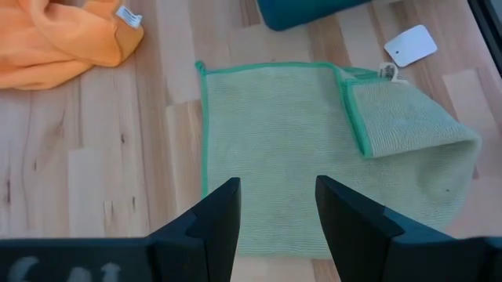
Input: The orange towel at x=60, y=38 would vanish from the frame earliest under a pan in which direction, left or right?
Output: Right.
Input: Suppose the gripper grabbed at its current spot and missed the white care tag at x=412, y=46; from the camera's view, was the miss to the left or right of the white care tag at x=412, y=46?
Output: Left.
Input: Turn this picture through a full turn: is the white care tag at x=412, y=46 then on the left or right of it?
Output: Right.
